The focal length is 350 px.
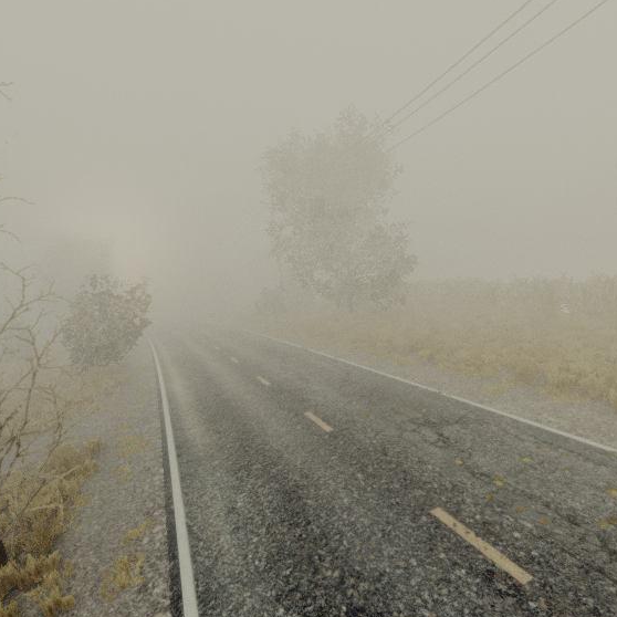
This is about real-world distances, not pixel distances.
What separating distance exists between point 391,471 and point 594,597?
3.18 metres

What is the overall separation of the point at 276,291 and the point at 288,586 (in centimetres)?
3411

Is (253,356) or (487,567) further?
(253,356)

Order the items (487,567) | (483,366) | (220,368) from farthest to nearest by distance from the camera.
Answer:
(220,368)
(483,366)
(487,567)

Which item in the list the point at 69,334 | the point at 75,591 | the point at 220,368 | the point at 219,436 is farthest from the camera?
the point at 69,334

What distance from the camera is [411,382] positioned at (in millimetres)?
11562

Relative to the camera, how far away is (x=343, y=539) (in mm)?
5364

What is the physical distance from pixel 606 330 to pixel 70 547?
54.6 feet

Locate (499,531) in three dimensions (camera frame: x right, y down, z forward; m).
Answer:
(2.61, 3.05, 5.02)

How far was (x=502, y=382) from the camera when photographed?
1075cm

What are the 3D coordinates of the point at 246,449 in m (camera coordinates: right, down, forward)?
(-1.52, 3.40, 8.68)

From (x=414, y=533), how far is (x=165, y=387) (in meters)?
13.4

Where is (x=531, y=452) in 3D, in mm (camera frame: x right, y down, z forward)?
(4121, 2665, 6738)

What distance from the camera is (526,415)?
8.51 metres

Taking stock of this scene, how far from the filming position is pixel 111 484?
859 cm

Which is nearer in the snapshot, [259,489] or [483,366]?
[259,489]

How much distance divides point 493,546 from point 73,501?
27.7 ft

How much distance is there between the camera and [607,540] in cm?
463

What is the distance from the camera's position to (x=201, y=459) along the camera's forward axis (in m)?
8.66
